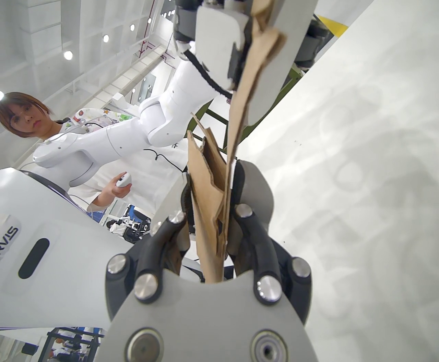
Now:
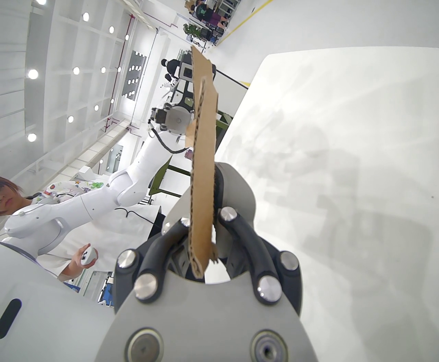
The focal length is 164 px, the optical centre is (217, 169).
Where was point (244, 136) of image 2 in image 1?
[330, 94]
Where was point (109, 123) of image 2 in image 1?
[144, 48]
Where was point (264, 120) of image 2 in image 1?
[378, 78]
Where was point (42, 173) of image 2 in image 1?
[78, 94]
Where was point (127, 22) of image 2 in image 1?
out of view
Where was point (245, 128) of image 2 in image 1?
[335, 83]
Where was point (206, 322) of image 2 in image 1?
on the gripper
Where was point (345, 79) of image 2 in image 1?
out of view
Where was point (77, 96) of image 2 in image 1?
[113, 12]
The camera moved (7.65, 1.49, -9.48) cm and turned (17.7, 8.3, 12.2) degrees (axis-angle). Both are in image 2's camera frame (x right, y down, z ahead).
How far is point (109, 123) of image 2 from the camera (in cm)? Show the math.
In image 1: (144, 48)
Lens distortion: small
With the camera's turn undone = (144, 48) rotated by (-17.7, -8.3, -12.2) degrees = (109, 125)
Disparity in y = 125 - 123 = 2 px, too small to triangulate
Depth ≈ 587.0 cm
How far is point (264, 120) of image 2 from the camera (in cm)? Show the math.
In image 1: (378, 78)
Lens distortion: too large to triangulate
Depth ≈ 41.2 cm
